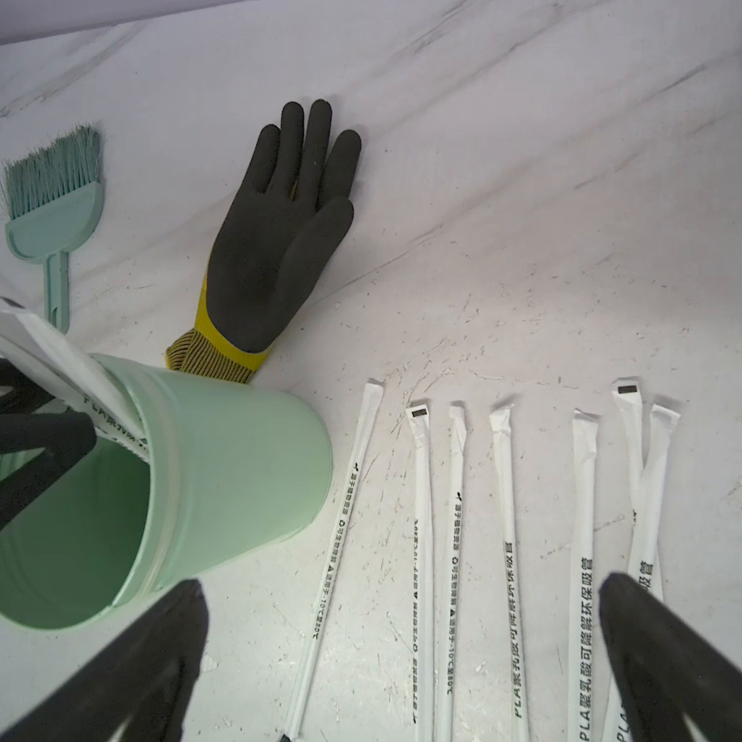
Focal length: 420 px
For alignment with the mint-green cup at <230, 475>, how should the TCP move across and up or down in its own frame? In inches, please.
The alignment correction needed for the mint-green cup at <230, 475> in the tool frame is 3.2 in to the left and 1.7 in down.
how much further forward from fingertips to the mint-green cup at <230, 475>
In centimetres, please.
The axial distance from the jaws to the mint-green cup at <230, 475> is 9.0 cm.
